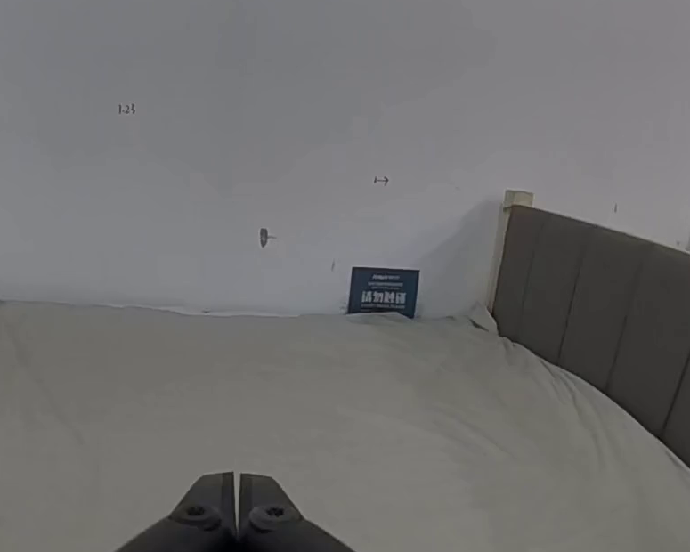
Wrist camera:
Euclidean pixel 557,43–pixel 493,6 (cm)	21.5
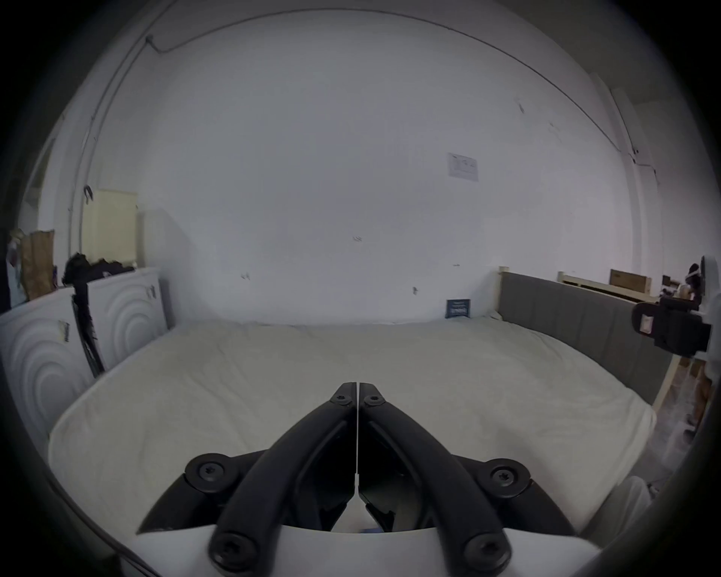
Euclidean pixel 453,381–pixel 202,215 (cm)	151.7
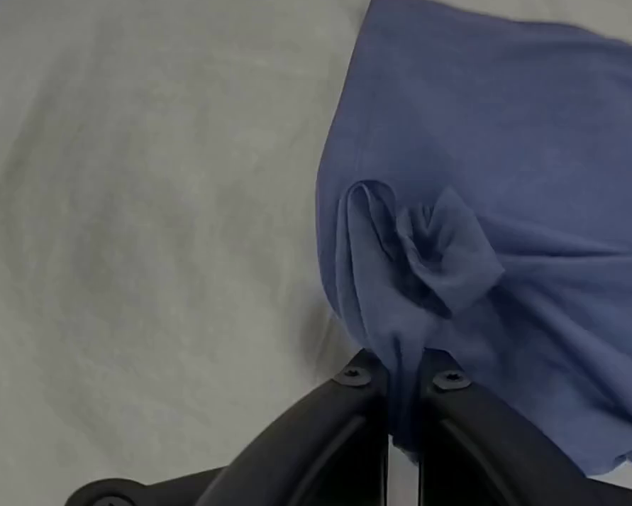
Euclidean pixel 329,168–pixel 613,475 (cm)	20.8
